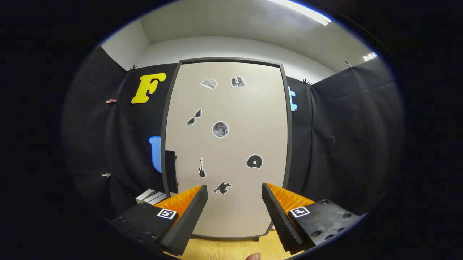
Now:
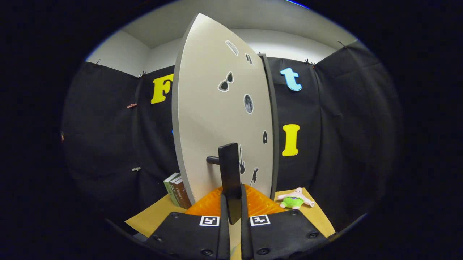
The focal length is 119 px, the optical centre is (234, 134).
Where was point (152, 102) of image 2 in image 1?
[133, 101]
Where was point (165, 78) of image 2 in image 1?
[154, 76]
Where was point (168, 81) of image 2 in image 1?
[155, 80]
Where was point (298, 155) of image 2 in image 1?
hidden
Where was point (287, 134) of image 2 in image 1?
hidden
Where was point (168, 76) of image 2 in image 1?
[157, 75]
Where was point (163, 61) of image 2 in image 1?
[158, 58]
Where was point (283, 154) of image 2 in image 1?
hidden
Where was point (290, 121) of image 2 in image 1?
hidden
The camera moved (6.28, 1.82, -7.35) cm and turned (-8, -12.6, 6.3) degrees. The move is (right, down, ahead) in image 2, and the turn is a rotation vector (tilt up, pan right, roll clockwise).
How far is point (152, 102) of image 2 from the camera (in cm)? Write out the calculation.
Same point in image 1: (133, 101)
Lens distortion: too large to triangulate
Estimated depth ~ 87.9 cm
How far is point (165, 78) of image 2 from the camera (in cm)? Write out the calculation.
Same point in image 1: (154, 76)
Lens distortion: too large to triangulate
Estimated depth ~ 87.4 cm
